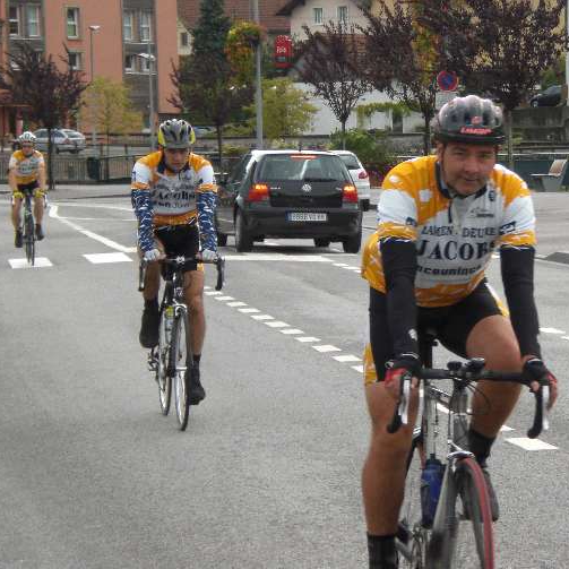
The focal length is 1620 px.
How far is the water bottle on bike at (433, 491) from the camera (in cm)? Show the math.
Edges: (435, 457), (423, 526)
Real span ≈ 22.1 cm
Span in pixels = √((435 − 423)² + (526 − 457)²) = 70 px
Depth = focal length × real span ÷ span in pixels = 1620 × 22.1 ÷ 70 = 511.5 cm
